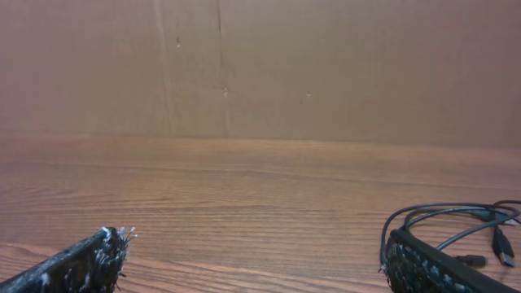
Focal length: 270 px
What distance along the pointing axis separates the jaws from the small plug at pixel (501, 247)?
About 16.7 centimeters along the axis.
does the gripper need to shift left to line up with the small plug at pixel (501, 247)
No
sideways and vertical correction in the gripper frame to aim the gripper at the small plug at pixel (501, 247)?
You'd move 29.2 centimeters to the right and 17.1 centimeters down.
